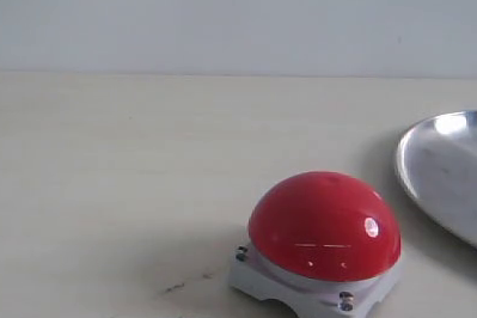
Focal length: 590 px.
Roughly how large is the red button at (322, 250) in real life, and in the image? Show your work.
Physical span ≈ 8.7 cm
Opposite edges: (292, 310), (358, 179)
Apparent span = √((358 - 292)² + (310 - 179)²) = 147 px
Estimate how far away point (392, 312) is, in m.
0.38
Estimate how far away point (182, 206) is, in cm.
47.1
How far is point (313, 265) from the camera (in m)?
0.32
